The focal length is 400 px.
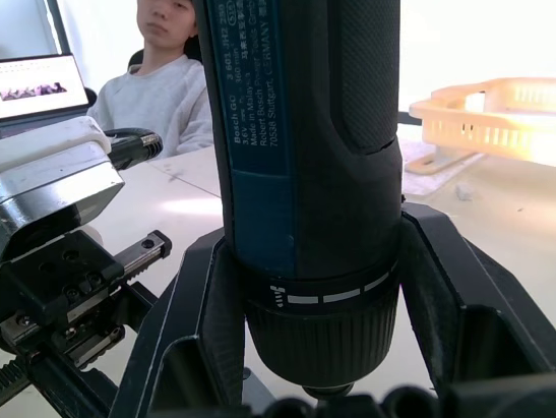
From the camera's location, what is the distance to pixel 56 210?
0.374 feet

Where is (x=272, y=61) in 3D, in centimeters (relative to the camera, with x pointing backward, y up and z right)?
(-6.1, 2.3, -0.1)

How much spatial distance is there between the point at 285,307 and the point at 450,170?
461mm

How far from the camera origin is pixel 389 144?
0.07 metres

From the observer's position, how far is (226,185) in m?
0.08

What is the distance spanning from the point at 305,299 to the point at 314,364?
20 millimetres

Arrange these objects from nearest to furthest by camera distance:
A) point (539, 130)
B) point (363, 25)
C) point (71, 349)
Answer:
1. point (363, 25)
2. point (71, 349)
3. point (539, 130)

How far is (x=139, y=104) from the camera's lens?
3.229ft

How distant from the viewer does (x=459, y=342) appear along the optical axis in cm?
6.2

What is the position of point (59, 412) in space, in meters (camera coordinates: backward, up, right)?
(-0.137, -0.072, -0.077)

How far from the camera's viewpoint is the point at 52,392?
0.14 m

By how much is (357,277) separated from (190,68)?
0.97 metres

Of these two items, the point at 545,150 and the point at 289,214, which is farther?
the point at 545,150

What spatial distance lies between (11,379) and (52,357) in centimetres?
2.6

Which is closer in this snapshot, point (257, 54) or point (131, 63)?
point (257, 54)

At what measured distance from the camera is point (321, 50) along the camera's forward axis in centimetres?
6.0

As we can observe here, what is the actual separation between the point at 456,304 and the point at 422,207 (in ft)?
0.10

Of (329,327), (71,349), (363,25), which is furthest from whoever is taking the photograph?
(71,349)

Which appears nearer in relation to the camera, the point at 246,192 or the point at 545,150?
the point at 246,192

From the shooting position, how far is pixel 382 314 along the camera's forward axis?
0.09 meters

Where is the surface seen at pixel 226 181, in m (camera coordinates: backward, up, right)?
(-0.076, 0.005, -0.010)

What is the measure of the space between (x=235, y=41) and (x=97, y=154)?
8.2 centimetres

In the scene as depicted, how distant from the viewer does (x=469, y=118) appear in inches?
15.64
